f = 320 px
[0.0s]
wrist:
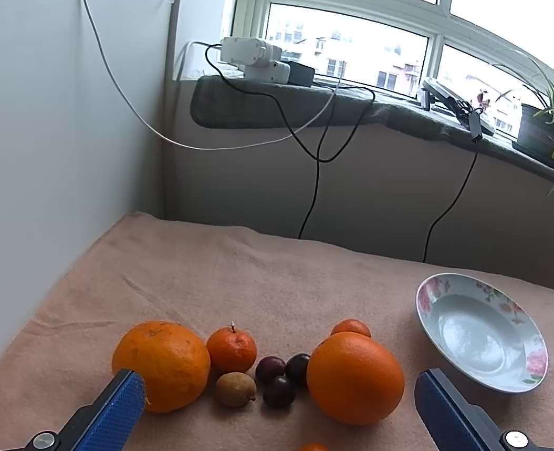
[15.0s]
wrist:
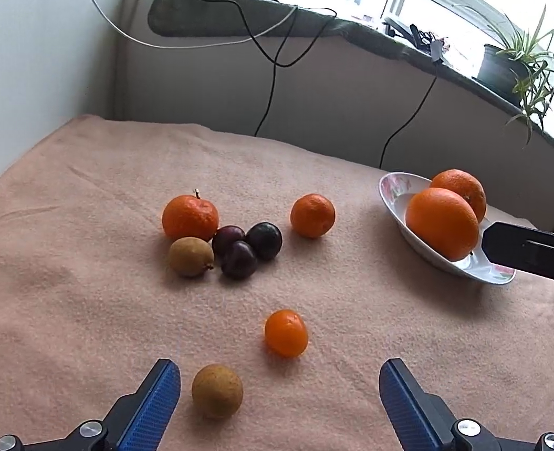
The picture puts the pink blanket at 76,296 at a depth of 17cm.
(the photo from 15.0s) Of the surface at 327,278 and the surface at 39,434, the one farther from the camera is the surface at 327,278.
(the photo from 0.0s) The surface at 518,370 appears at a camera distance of 24cm.
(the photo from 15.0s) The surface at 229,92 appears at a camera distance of 50cm.
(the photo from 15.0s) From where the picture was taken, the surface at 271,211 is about 29cm away.
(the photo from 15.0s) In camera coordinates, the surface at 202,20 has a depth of 43cm.
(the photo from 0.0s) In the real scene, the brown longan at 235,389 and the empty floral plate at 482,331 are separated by 29cm, point to point.
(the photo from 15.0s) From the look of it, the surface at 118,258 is 20cm from the camera.
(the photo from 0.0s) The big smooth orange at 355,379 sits 19cm from the camera.
